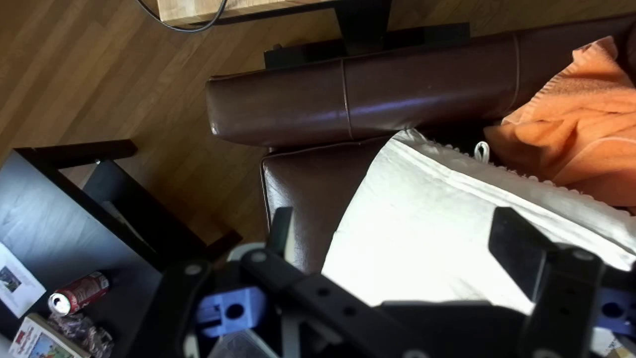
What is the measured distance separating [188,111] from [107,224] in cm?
54.1

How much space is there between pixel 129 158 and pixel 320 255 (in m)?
0.961

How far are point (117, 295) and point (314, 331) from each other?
1.050m

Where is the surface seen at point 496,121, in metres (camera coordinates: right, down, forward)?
(0.340, -0.109, 0.693)

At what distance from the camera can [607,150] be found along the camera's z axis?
1.611ft

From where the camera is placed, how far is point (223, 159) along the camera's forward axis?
4.422 ft

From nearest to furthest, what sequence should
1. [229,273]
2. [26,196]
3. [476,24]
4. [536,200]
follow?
[229,273] → [536,200] → [26,196] → [476,24]

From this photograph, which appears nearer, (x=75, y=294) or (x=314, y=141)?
(x=314, y=141)

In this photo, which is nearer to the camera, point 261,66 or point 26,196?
point 26,196

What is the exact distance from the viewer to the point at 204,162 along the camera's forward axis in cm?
136.0

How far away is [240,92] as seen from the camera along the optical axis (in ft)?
2.071

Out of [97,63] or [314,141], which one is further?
[97,63]

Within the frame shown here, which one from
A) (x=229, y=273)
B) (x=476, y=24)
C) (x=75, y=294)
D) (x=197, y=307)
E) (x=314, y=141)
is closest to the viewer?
(x=197, y=307)

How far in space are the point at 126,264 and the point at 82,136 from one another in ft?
2.450

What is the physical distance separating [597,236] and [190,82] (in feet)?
4.174

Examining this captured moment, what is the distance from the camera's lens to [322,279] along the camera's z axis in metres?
0.097

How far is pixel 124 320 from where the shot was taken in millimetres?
963

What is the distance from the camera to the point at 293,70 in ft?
2.051

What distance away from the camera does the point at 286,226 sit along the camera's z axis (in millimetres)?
138

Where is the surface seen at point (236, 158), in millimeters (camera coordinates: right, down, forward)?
(-298, -77, 1340)

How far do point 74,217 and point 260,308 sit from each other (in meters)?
1.032

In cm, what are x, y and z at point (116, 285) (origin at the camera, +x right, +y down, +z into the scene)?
(-52.5, 27.8, 95.5)

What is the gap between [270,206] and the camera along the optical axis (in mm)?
857
